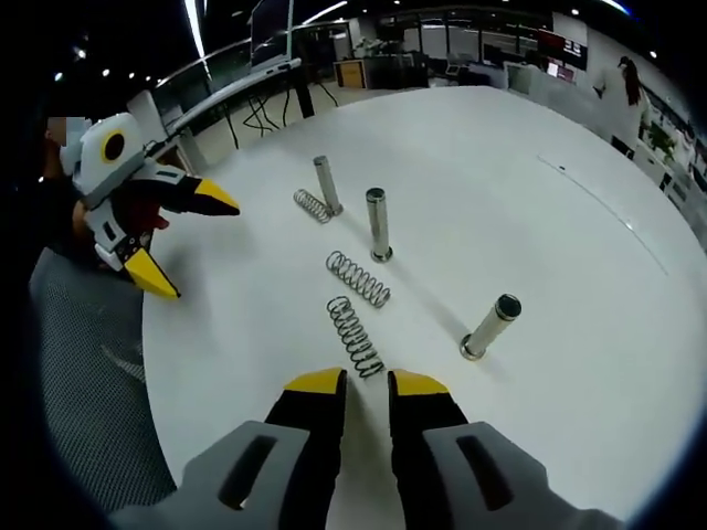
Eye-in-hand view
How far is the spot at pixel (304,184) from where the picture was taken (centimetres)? 25.8 centimetres
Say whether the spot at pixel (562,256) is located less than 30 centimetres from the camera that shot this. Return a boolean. true
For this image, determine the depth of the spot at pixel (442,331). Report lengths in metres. 0.137 metres
